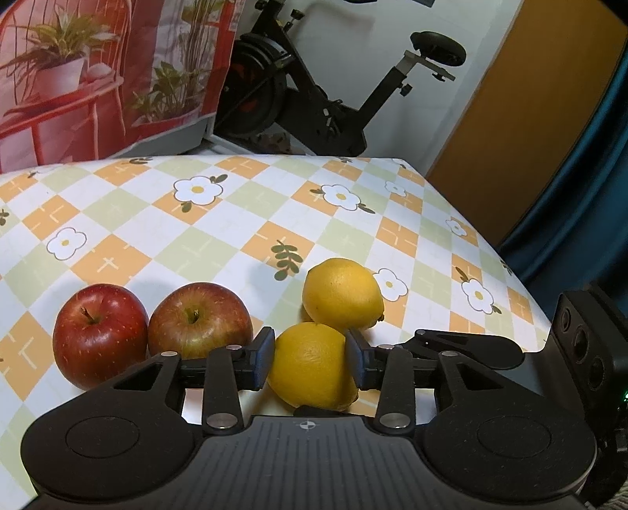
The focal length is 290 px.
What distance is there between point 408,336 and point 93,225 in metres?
0.322

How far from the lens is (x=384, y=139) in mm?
1280

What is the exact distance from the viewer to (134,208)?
0.851 ft

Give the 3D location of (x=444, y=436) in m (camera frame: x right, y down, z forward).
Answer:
(0.030, 0.037, 0.051)

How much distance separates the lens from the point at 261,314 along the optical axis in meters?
0.230

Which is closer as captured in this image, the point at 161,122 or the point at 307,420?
the point at 307,420

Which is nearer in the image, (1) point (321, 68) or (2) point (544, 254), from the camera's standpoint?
(2) point (544, 254)

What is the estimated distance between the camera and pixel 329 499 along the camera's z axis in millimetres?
39

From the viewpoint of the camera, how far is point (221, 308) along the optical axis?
0.158 metres

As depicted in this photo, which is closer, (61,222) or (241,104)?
(61,222)

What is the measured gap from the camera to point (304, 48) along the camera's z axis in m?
1.127

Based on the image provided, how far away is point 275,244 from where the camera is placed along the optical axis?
28.7 centimetres

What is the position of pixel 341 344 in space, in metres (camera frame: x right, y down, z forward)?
(0.019, 0.044, 0.160)

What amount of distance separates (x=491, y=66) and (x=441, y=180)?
0.373 m

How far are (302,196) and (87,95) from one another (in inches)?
27.48

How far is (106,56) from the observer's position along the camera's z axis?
1.578 feet

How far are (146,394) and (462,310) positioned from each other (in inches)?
12.91
